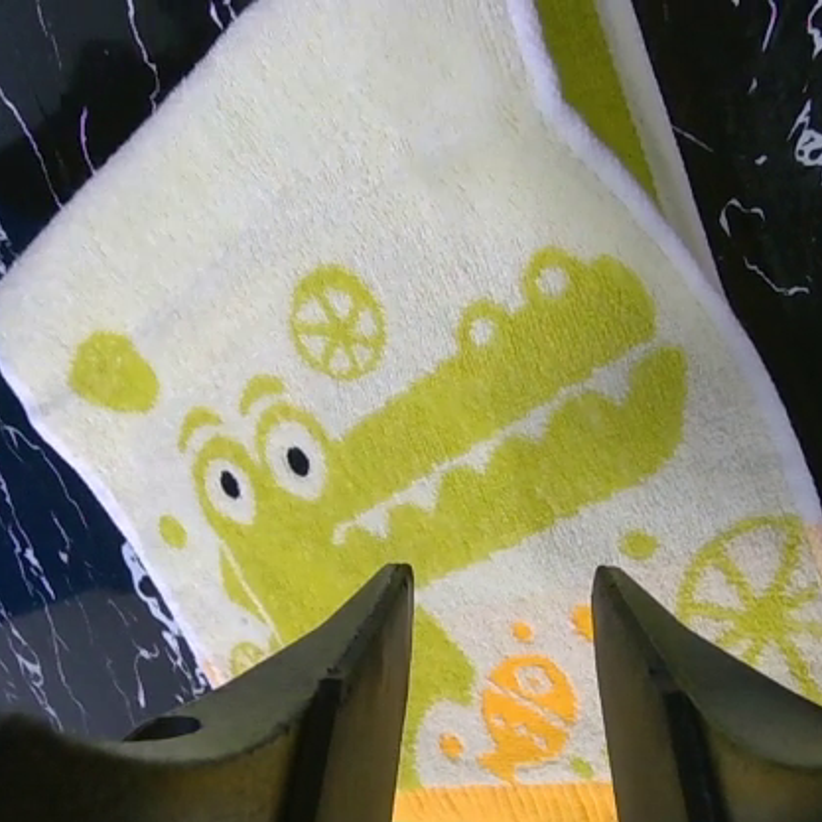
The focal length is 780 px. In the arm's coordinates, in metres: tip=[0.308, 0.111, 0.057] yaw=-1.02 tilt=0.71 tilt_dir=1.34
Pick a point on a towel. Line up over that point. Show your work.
Towel: pixel (365, 316)
Spot straight below the gripper: (595, 504)
Error right in the picture ~ -0.064 m
Error up in the picture ~ 0.039 m
Picture right, in the arm's axes = (cos(yaw), sin(yaw)) = (cos(-1.02), sin(-1.02)) = (0.523, -0.852)
Picture up, in the arm's axes = (-sin(yaw), cos(yaw)) = (0.852, 0.523)
Move = error right * picture right + error up * picture up = -0.064 * (0.523, -0.852) + 0.039 * (0.852, 0.523) = (0.000, 0.075) m
New position = tip + move = (0.308, 0.111) + (0.000, 0.075) = (0.308, 0.186) m
Distance to move = sqrt(0.000**2 + 0.075**2) = 0.075 m
Lined up before the move (within 0.02 m)? 0.075 >= 0.02, so no
